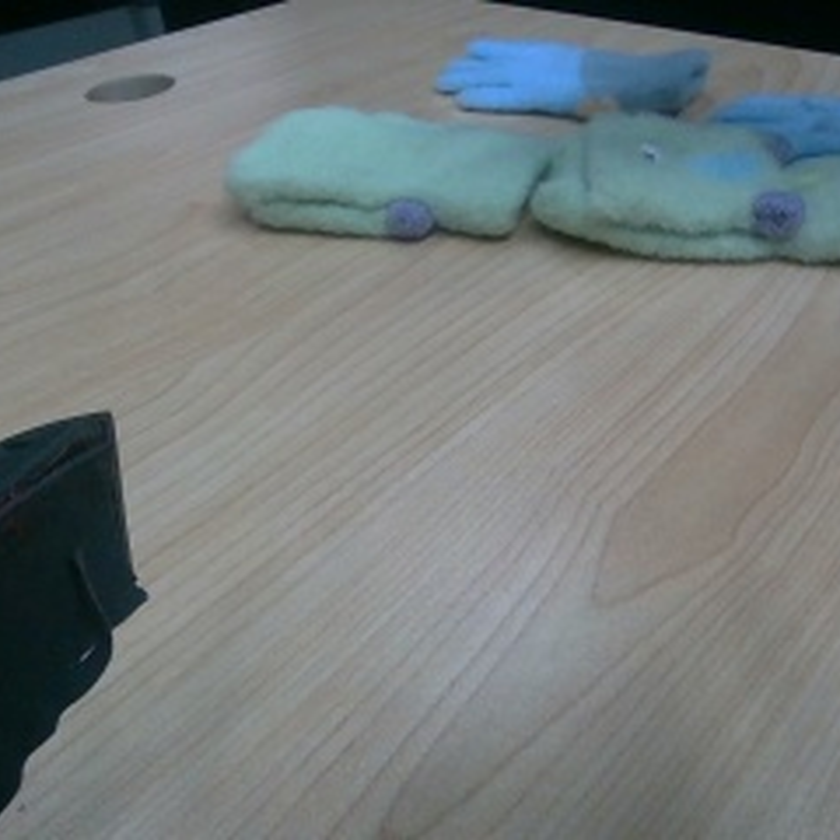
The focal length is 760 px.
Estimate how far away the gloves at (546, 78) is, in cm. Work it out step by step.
Physical size ≈ 12.8 cm
Endpoints: (443, 72), (698, 87)
Size in the image = √((698 - 443)² + (87 - 72)²) = 255 px
Distance = focal length · physical size / size in the image = 760 · 12.8 / 255 = 38.1 cm
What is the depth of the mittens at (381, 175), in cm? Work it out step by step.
Physical size ≈ 10.7 cm
Endpoints: (231, 159), (527, 192)
Size in the image = √((527 - 231)² + (192 - 159)²) = 298 px
Distance = focal length · physical size / size in the image = 760 · 10.7 / 298 = 27.3 cm
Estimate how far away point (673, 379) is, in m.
0.20
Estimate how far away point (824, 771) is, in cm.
12.1
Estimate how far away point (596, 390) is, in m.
0.20
